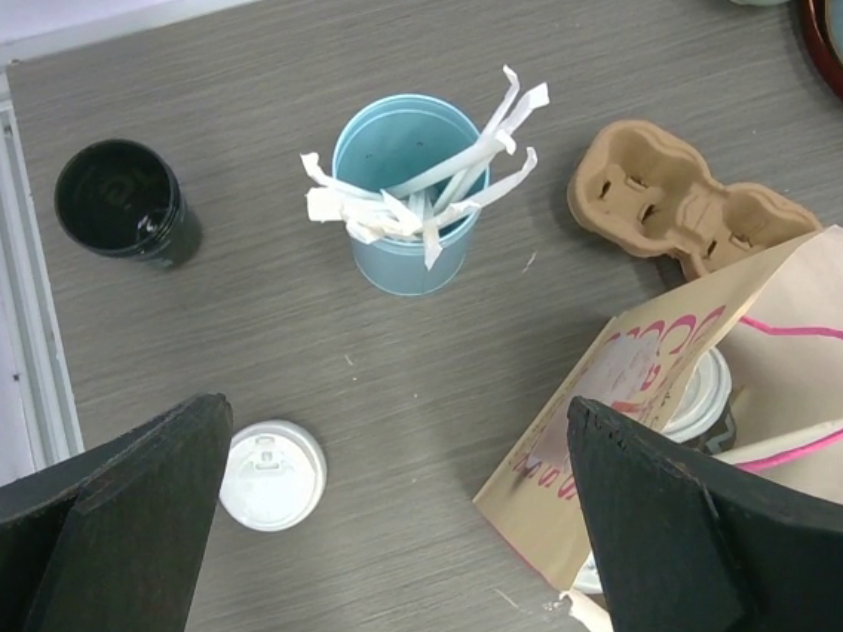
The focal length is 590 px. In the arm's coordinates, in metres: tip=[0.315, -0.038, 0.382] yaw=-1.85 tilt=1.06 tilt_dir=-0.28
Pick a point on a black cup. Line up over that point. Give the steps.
Black cup: pixel (120, 203)
Spot straight below the gripper: (406, 431)
Error right in the picture ≈ -0.241 m
Error up in the picture ≈ 0.191 m
Picture right, in the arm's axes = (cos(yaw), sin(yaw)) = (cos(-1.85), sin(-1.85)) = (-0.276, -0.961)
Picture up, in the arm's axes = (-sin(yaw), cos(yaw)) = (0.961, -0.276)
Move = error right × picture right + error up × picture up = -0.241 × (-0.276, -0.961) + 0.191 × (0.961, -0.276) = (0.250, 0.179) m
New position = tip + move = (0.315, -0.038) + (0.250, 0.179) = (0.565, 0.141) m
Distance to move = √(0.250² + 0.179²) = 0.307 m
Lined up already (within 0.02 m)? 0.307 ≥ 0.02, so no
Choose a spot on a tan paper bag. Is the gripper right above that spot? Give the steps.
Tan paper bag: pixel (819, 279)
Spot straight below the gripper: (406, 431)
Error right in the picture ≈ 0.206 m
Error up in the picture ≈ 0.068 m
Picture right, in the arm's axes = (cos(yaw), sin(yaw)) = (cos(-1.85), sin(-1.85)) = (-0.276, -0.961)
Picture up, in the arm's axes = (-sin(yaw), cos(yaw)) = (0.961, -0.276)
Move = error right × picture right + error up × picture up = 0.206 × (-0.276, -0.961) + 0.068 × (0.961, -0.276) = (0.008, -0.217) m
New position = tip + move = (0.315, -0.038) + (0.008, -0.217) = (0.323, -0.255) m
Distance to move = √(0.008² + (-0.217)²) = 0.217 m
Lined up (within 0.02 m)? 0.217 ≥ 0.02, so no
